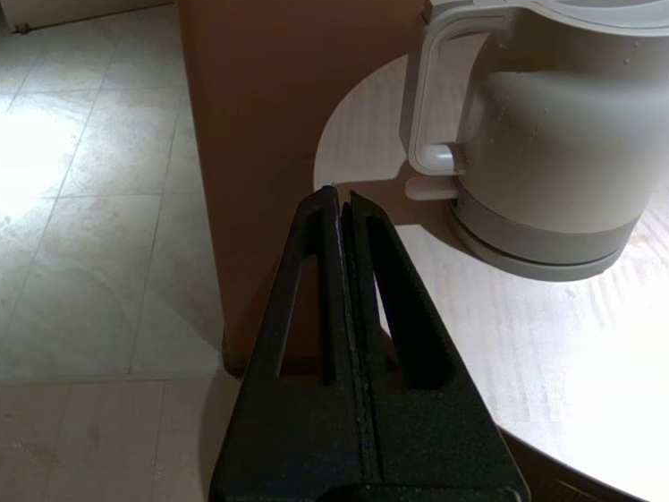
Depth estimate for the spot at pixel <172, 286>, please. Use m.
Roughly 1.325 meters.
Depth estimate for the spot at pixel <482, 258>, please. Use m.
Roughly 0.444 meters.
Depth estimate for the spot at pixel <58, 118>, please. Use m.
Roughly 1.772 meters.
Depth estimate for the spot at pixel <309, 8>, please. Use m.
Roughly 0.690 meters.
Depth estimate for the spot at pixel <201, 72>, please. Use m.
Roughly 0.723 meters.
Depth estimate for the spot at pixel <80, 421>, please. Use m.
Roughly 1.094 meters.
